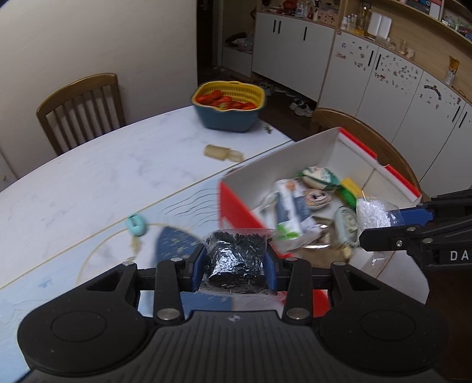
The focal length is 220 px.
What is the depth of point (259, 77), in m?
2.48
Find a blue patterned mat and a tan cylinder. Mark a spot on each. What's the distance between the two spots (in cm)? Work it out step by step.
Blue patterned mat: pixel (174, 244), depth ≈ 33.1 cm
Tan cylinder: pixel (219, 152), depth ≈ 45.8 cm
Gap in the image plane ≈ 17.9 cm
Depth gap = 45.8 − 33.1 = 12.7 cm
Total distance = √(gap in the image plane² + depth gap²) = √(17.9² + 12.7²) = 21.9 cm
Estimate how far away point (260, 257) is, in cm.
13.2
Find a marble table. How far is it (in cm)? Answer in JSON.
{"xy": [88, 182], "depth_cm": 40.1}
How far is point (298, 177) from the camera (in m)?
0.40
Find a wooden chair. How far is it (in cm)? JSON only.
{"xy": [79, 109], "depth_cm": 87.4}
